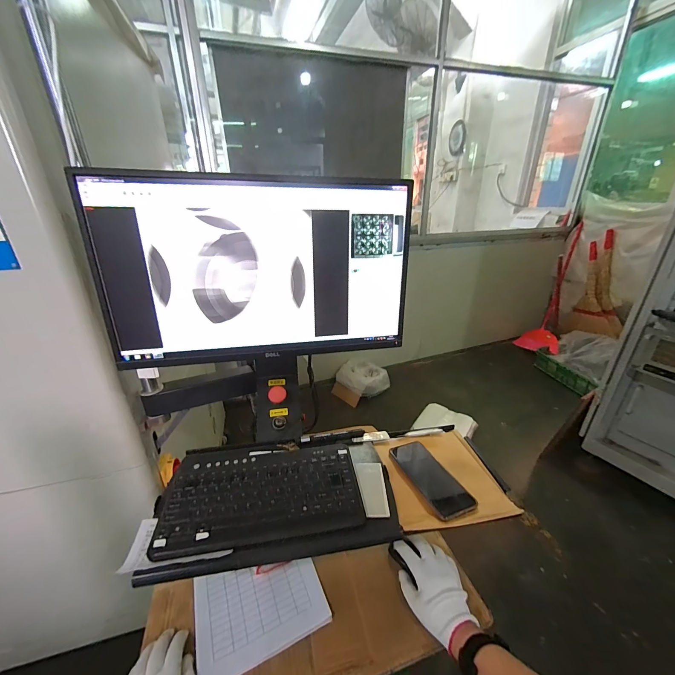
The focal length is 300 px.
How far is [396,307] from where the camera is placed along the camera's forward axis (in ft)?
2.049

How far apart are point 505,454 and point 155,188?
201.7 cm

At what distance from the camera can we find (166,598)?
0.544 meters

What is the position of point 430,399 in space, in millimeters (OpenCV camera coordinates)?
(641, 426, 2075)

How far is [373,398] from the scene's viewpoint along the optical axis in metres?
2.119

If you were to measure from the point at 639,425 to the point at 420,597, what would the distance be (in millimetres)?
1388

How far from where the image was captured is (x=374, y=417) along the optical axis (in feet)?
6.855

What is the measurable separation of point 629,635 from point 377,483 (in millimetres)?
1207

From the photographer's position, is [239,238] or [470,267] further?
[470,267]

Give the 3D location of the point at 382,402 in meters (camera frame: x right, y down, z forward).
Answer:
(0.316, 0.460, 2.112)

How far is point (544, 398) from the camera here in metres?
2.008

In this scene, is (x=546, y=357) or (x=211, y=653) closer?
(x=211, y=653)

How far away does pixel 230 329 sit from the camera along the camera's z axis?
0.569 meters

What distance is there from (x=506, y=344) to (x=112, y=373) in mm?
2672

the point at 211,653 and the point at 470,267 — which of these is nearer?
the point at 211,653

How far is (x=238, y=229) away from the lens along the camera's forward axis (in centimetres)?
51.8

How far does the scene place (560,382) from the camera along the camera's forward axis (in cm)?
210.5

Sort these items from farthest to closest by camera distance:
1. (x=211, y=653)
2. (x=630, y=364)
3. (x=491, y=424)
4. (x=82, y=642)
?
(x=491, y=424), (x=630, y=364), (x=82, y=642), (x=211, y=653)

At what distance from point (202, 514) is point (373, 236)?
0.554 metres

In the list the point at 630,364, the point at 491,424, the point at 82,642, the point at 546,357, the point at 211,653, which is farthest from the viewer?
the point at 546,357

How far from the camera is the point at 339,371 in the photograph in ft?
7.230

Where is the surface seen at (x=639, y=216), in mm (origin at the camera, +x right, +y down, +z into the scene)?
(1905, -765, 1894)

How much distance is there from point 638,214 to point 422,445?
93.04 inches
